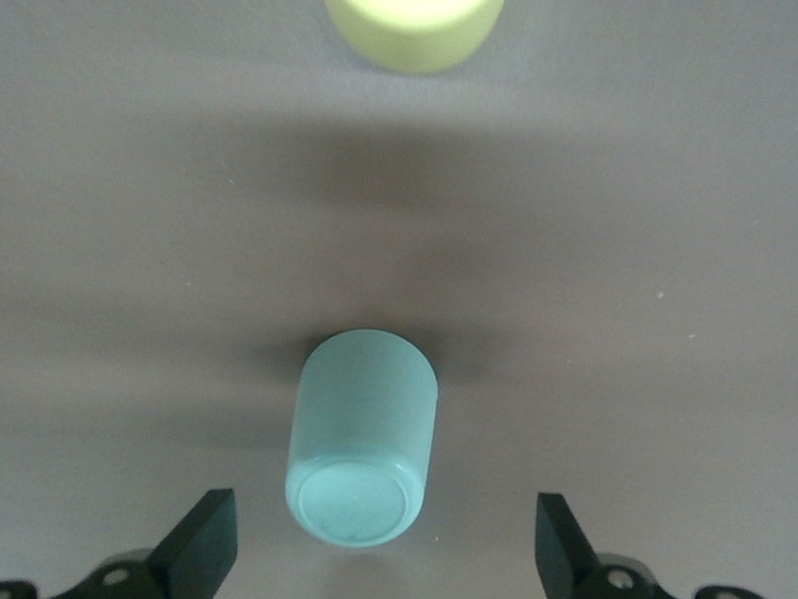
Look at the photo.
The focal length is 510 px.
Prompt: Robot, is the mint-green cup under 50 mm from your finger tips? Yes or no?
Response: Yes.

